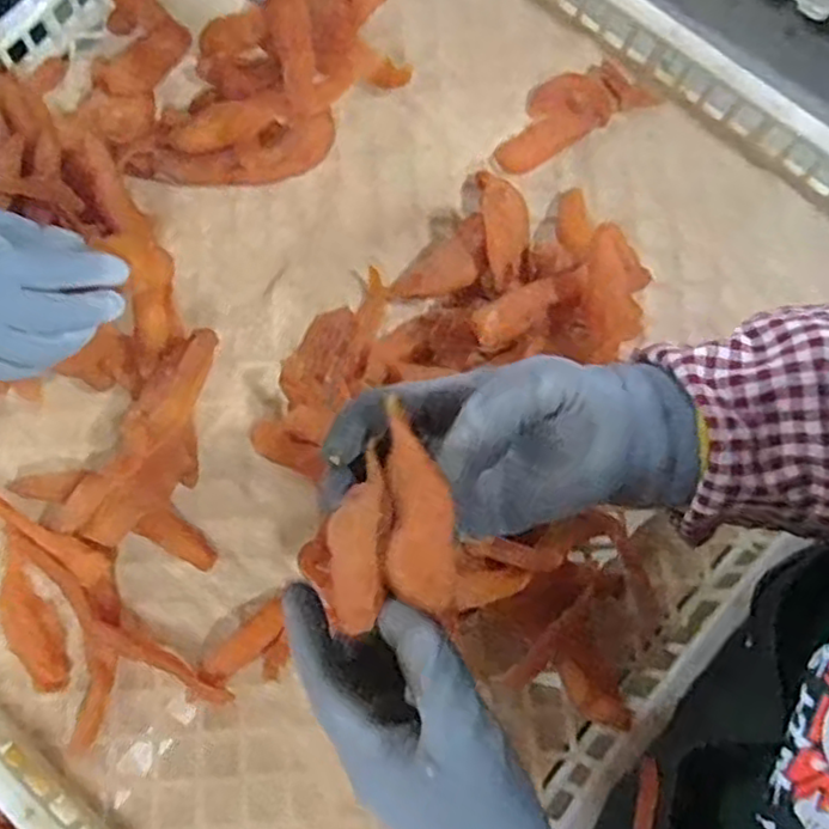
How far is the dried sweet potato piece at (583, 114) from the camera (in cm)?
56.9
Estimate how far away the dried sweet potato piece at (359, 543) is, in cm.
33.7
